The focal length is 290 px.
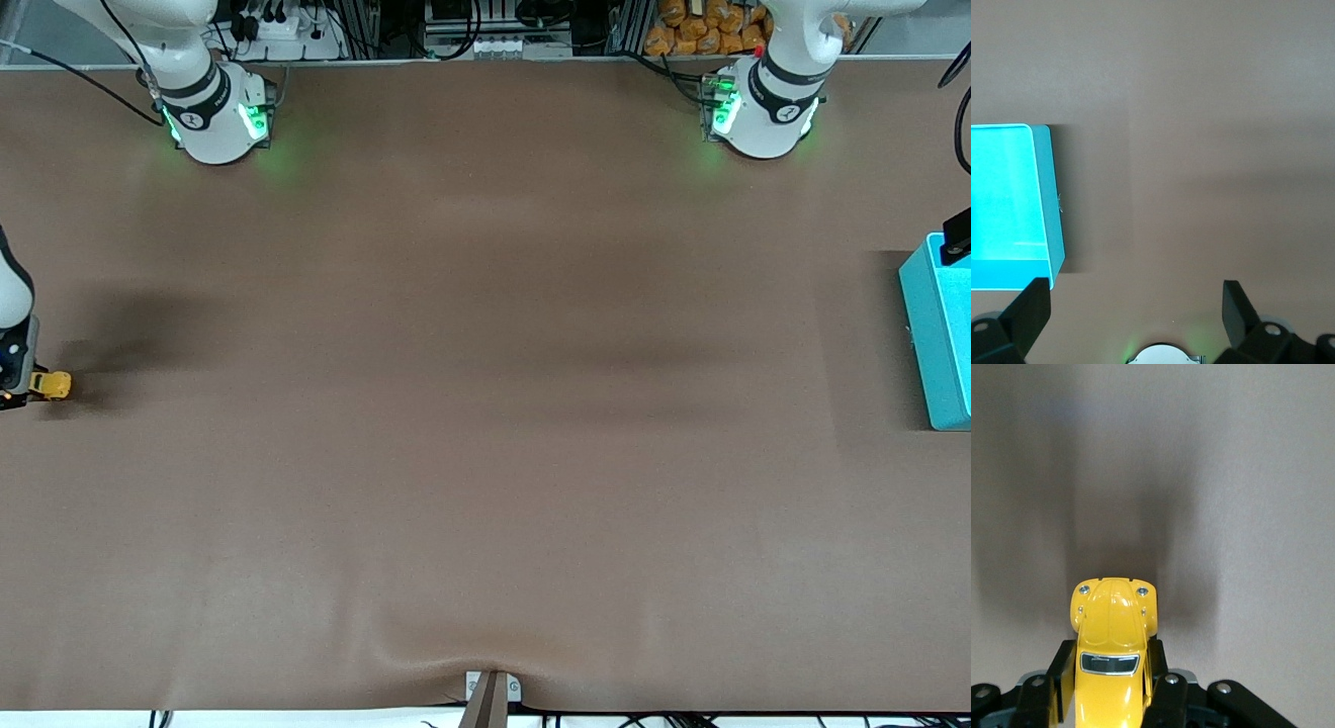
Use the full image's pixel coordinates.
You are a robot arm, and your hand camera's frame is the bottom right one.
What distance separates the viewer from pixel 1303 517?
0.539 feet

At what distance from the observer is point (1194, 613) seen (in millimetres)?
170

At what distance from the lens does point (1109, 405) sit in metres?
0.156

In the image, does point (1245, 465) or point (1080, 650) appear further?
point (1245, 465)

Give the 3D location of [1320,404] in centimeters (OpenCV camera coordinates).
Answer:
(8.7, -7.3, 15.7)

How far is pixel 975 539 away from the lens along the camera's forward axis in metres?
0.164

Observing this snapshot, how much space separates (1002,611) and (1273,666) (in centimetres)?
16.3

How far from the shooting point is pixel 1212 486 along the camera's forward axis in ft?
0.532

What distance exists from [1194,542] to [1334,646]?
0.327ft

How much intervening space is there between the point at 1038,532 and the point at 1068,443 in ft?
0.172

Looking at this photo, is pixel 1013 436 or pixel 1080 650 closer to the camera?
pixel 1080 650

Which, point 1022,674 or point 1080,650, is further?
point 1022,674

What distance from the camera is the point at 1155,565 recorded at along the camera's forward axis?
16.7cm

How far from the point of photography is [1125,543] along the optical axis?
166mm

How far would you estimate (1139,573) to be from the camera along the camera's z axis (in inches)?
6.61

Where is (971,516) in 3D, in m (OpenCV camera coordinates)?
(-0.105, -0.017, 0.163)

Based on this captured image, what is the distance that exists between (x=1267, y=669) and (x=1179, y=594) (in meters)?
0.068

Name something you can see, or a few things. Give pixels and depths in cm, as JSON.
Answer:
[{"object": "yellow beetle car", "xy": [1112, 655], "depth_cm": 12.8}]
